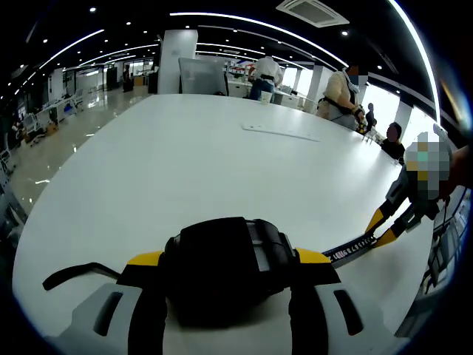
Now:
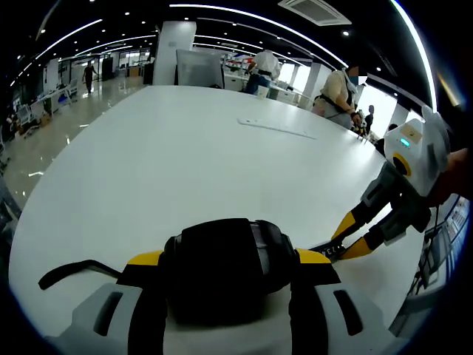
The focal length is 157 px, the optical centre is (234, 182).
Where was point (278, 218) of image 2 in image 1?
[281, 219]
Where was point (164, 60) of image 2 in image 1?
[168, 69]
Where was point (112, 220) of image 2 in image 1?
[118, 224]
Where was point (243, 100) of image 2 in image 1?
[247, 107]
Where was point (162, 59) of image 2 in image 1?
[165, 68]
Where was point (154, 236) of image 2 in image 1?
[159, 239]
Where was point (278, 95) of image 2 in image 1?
[282, 99]
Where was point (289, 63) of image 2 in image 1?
[291, 67]
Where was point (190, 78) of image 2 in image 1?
[194, 86]
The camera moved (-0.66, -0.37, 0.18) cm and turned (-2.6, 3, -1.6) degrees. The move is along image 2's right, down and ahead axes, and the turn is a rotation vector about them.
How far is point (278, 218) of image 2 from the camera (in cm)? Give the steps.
Same point in image 1: (281, 219)
Lens distortion: small
Without the rotation = (281, 219) rotated by (2.6, -3, 1.6) degrees = (271, 212)
Parallax in x = 271 − 278 = -7 px, too small to triangulate
Estimated depth ≈ 20.5 cm
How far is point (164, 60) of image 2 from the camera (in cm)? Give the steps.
Same point in image 1: (168, 69)
Lens distortion: too large to triangulate
Estimated depth ≈ 208.5 cm
